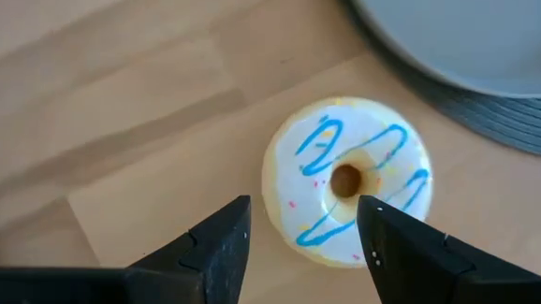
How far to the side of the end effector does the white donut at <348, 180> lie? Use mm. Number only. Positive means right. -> +32
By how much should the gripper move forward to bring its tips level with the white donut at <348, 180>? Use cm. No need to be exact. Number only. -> 5
